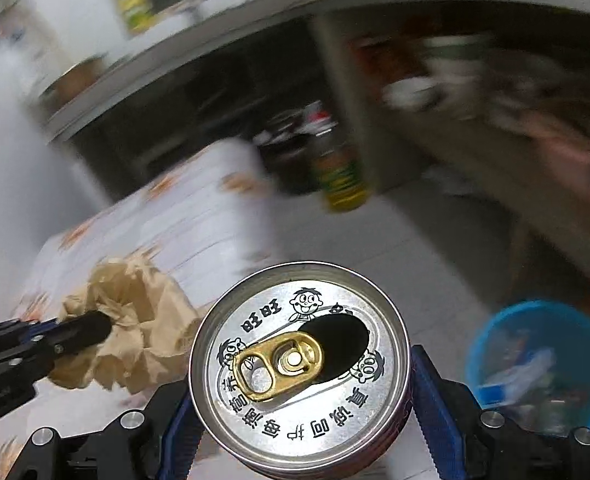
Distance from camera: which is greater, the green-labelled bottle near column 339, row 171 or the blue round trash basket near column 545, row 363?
It would be the green-labelled bottle.
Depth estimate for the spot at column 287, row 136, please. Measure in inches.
It's roughly 46.6 in from the lens.
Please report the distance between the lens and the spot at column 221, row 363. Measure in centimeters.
I'd estimate 8.6 cm.
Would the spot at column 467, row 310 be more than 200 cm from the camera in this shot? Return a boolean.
false
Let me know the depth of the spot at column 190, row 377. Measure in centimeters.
I'd say 8.4 cm.
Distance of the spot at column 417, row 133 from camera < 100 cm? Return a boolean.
true
